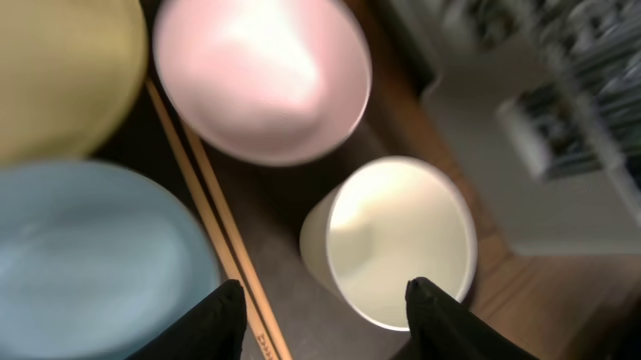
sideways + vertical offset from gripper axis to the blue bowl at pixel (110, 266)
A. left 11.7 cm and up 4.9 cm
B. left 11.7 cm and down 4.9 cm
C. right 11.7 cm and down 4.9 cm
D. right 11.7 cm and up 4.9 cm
B. left 11.7 cm and down 4.9 cm

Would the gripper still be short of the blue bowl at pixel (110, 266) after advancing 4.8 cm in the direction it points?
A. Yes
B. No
A. Yes

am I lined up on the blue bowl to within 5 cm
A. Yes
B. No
B. No

